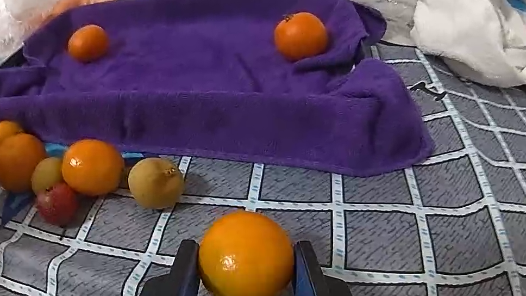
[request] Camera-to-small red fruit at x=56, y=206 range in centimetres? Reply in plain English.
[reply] 15.6 cm.
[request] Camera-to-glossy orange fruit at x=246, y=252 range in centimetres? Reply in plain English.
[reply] 10.2 cm.
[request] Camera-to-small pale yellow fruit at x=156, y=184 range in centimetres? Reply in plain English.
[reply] 15.7 cm.
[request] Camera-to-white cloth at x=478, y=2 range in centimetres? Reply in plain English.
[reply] 20.6 cm.
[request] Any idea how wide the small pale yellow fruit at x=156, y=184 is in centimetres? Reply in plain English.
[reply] I'd say 2.8 cm.
